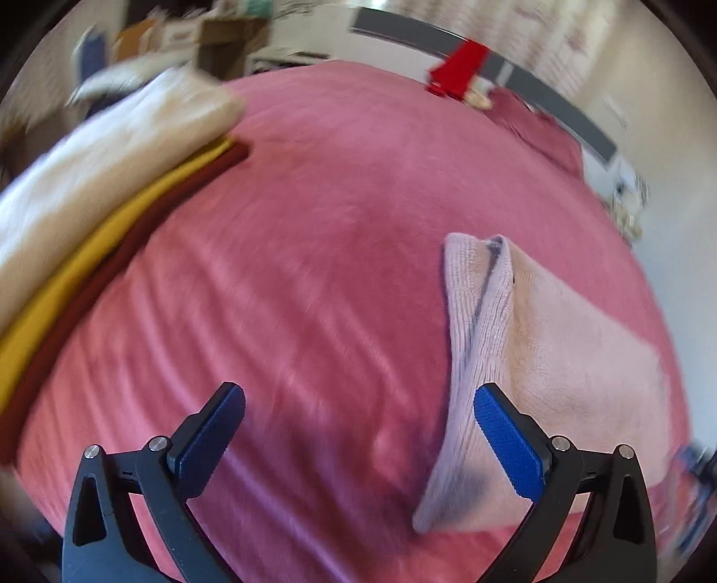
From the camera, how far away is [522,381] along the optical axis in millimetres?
180

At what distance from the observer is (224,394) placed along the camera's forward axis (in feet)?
0.289

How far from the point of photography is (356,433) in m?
0.141

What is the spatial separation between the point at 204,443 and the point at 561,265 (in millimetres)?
423

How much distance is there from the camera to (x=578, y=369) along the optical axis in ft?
0.654

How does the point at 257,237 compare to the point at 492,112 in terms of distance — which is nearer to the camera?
the point at 257,237

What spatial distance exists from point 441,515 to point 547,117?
198.0 cm

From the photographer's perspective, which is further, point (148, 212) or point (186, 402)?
point (148, 212)

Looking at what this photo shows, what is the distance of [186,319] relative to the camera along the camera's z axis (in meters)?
0.150

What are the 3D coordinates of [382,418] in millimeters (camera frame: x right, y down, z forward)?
(13, 67, 149)

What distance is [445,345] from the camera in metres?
0.189

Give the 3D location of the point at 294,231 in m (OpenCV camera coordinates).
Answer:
(-0.052, -0.057, 0.215)

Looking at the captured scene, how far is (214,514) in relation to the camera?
9.4 centimetres

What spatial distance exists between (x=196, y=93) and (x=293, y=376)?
290 millimetres

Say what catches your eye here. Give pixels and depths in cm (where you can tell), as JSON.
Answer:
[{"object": "pink bed cover", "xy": [314, 269]}, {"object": "folded pale knit garment", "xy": [538, 359], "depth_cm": 19.5}]

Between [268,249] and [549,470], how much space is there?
0.207 m

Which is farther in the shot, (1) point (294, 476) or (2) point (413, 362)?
(2) point (413, 362)

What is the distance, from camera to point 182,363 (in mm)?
135
